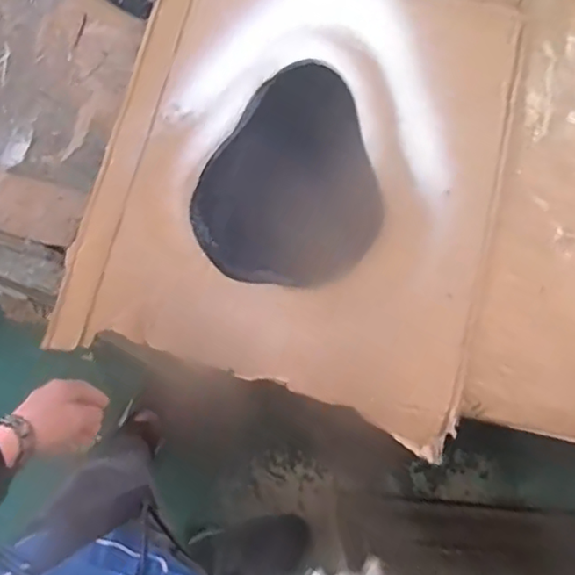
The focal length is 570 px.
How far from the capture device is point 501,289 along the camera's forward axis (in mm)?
705

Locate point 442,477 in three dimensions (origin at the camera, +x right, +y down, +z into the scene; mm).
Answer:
(362, 436, 1490)

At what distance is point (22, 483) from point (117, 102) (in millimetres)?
509

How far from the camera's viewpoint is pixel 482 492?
1490mm

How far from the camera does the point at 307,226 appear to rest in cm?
71.1

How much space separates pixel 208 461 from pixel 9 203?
86.1 centimetres

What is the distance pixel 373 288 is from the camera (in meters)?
0.72

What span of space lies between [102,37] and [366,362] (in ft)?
1.72

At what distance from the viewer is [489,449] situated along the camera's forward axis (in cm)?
150.3

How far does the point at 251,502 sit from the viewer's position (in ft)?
4.52

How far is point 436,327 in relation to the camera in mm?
711

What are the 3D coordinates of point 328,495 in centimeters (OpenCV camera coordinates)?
(8.8, 46.4, 142.9)

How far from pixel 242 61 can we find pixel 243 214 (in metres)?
0.20

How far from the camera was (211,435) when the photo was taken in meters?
1.38

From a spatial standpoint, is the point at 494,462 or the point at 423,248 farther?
the point at 494,462

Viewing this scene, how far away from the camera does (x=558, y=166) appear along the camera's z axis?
2.366 feet

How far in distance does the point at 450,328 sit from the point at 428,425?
0.11 meters

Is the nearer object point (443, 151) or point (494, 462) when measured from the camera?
point (443, 151)

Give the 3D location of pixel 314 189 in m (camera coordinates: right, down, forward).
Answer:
(0.033, -0.124, 0.704)

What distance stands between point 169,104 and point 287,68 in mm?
156
